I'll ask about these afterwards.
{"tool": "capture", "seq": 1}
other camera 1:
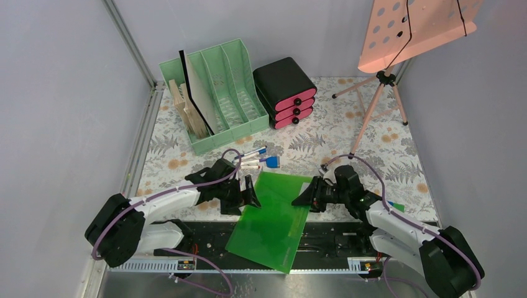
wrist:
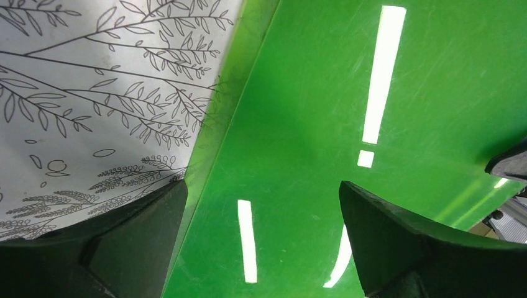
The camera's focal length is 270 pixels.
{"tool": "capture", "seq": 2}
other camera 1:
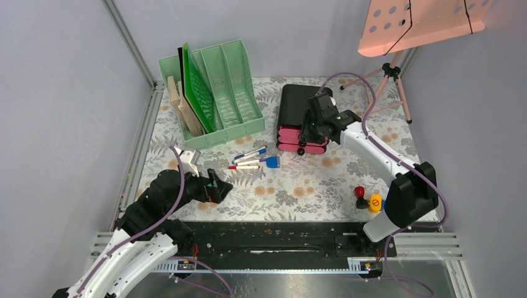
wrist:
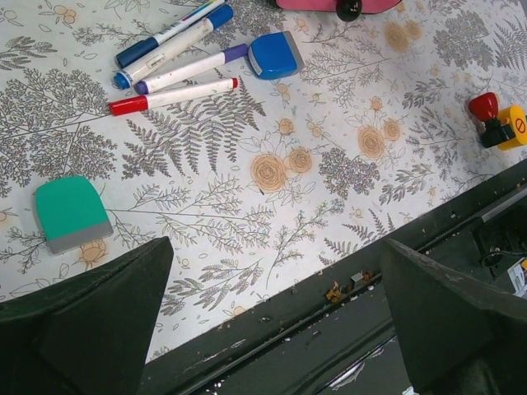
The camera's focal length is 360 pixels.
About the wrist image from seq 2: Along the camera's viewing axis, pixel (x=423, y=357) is 10.2 centimetres out.
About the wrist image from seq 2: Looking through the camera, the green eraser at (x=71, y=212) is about 26.6 centimetres away.
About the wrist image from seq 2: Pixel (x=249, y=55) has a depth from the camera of 36.8 centimetres.
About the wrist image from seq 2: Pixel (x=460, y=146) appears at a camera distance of 49.5 centimetres.
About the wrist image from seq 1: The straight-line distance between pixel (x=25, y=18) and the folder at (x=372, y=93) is 13.9 centimetres.
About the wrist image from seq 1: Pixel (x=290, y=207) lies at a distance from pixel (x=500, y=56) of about 14.3 centimetres.
